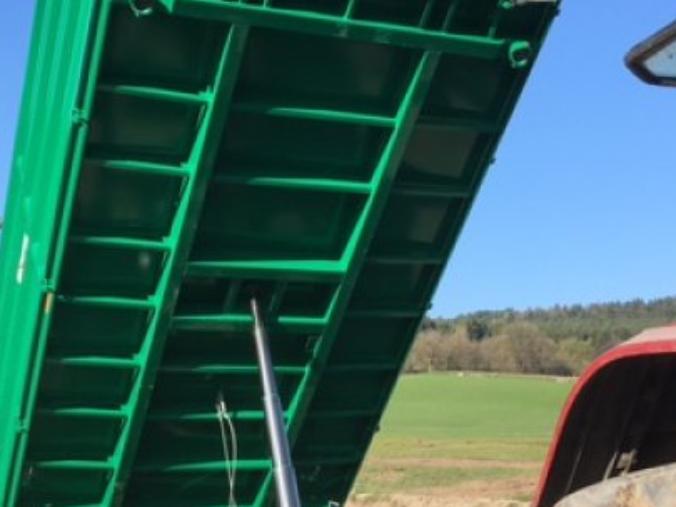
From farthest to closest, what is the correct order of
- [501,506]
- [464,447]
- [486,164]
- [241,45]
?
[464,447]
[501,506]
[486,164]
[241,45]

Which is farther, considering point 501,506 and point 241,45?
point 501,506

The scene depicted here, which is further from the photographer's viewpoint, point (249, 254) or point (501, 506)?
point (501, 506)

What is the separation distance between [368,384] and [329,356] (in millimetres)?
514

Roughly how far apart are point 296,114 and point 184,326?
4.28 ft

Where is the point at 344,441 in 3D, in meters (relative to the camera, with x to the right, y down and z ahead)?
(0.04, 1.16, 7.63)

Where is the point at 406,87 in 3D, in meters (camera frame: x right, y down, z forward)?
(0.33, -0.80, 5.99)

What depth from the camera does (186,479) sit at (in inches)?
284

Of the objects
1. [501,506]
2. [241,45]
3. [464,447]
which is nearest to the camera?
[241,45]

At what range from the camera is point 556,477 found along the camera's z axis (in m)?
3.12

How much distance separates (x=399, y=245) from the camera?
22.1 feet

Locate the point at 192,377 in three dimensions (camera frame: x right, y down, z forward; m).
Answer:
(-0.80, 0.68, 6.73)

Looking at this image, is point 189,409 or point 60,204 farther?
point 189,409

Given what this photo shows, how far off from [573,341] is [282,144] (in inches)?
1500

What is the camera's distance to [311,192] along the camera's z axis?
622cm

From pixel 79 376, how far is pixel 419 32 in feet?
8.32

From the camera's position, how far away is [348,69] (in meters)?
5.89

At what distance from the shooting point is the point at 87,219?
592 cm

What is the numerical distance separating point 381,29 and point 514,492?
17.1 metres

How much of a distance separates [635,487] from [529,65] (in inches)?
159

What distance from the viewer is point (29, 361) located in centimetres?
634

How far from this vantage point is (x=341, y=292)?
6.55 metres

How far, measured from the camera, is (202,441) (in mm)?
7068
